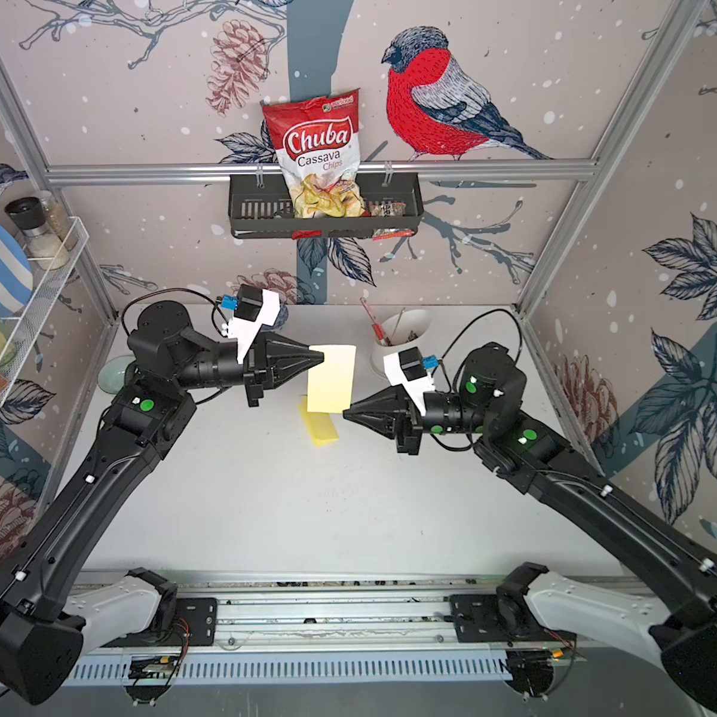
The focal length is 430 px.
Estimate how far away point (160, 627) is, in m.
0.663
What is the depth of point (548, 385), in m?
1.100
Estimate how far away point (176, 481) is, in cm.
92.6
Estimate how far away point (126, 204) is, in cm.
104.2
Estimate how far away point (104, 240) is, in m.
1.096
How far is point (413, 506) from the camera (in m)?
0.884
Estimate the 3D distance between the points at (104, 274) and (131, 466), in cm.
86.8
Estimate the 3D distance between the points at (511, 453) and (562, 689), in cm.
46.8
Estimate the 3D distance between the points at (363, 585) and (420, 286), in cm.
79.3
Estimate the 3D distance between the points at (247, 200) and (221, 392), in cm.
53.6
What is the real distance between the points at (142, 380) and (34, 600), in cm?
24.2
